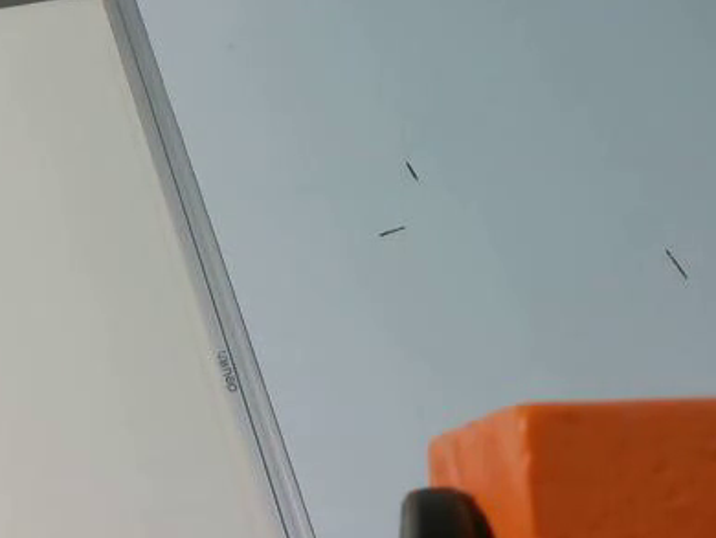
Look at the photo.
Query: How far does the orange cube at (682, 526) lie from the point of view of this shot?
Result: 10.4 centimetres
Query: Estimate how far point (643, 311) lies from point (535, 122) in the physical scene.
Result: 12.6 centimetres
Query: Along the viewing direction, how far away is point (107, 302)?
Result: 51.6 centimetres
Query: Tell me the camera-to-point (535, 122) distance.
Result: 59.3 centimetres
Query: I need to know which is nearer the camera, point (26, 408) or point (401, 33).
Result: point (26, 408)
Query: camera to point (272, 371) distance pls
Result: 49.0 centimetres
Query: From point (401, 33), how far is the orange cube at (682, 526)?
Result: 55.0 centimetres
